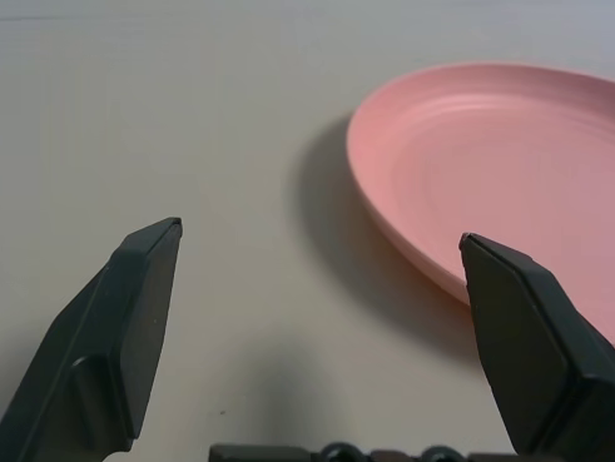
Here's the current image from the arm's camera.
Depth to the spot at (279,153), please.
The spot at (279,153) sits about 9 inches away.
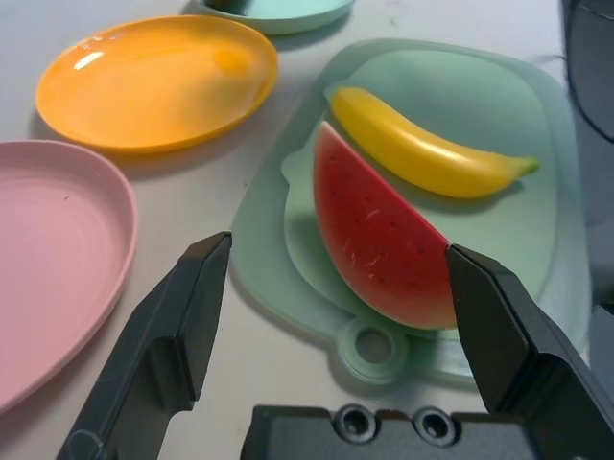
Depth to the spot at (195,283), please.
The spot at (195,283) sits about 4 inches away.
